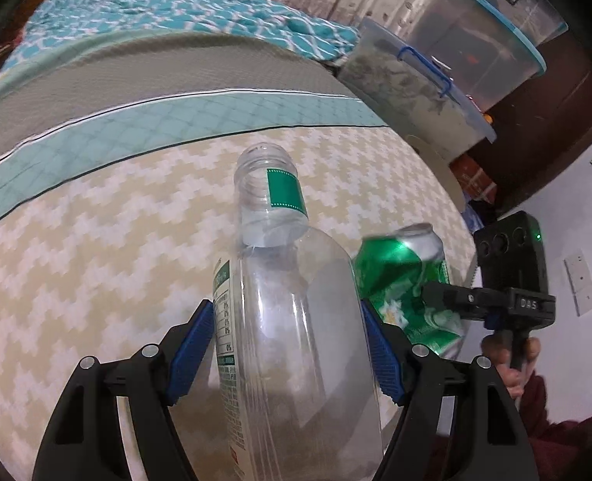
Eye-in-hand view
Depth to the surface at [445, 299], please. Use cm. About 13.4 centimetres.
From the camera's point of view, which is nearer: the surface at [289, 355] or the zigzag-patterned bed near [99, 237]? Looks like the surface at [289, 355].
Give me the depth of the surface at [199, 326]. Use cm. Roughly 8.9 centimetres from the viewpoint.
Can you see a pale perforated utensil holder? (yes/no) No.
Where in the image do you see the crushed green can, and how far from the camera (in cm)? [405, 283], 13.9 centimetres
